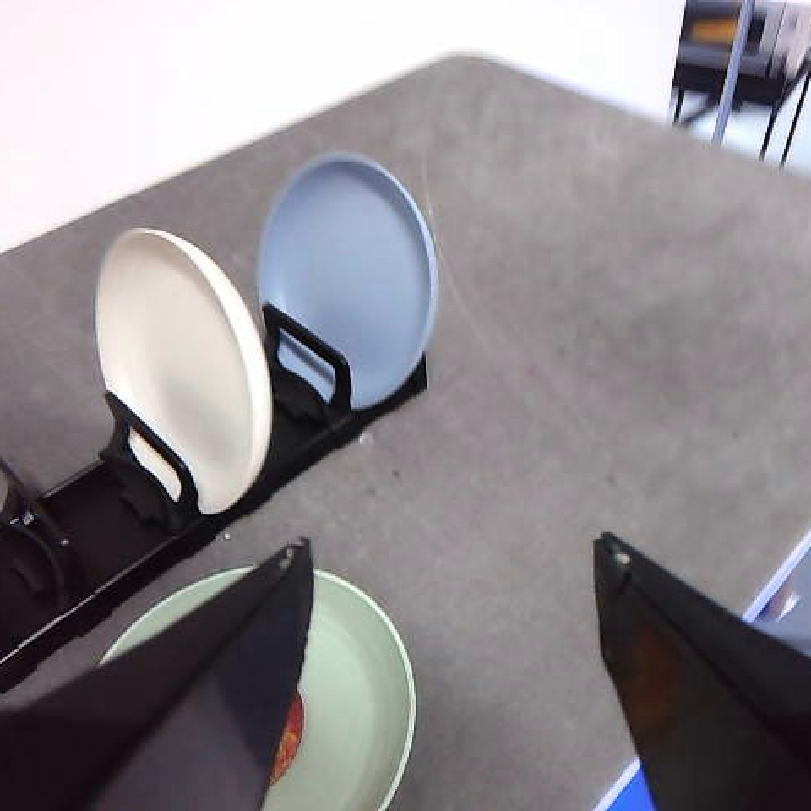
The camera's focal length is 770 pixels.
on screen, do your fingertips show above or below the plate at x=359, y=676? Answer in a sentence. The fingertips appear above the plate at x=359, y=676 in the frame.
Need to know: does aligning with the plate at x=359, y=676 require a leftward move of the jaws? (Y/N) Y
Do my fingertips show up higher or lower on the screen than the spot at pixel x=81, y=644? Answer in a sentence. The fingertips are higher in the image.
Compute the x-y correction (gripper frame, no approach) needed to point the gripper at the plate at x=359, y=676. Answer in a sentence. To center the plate at x=359, y=676 on the tool axis, the gripper moves 6.1 centimetres to the left and 25.8 centimetres down.
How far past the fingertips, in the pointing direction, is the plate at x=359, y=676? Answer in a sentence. The axial distance from the jaws to the plate at x=359, y=676 is 28.0 centimetres.
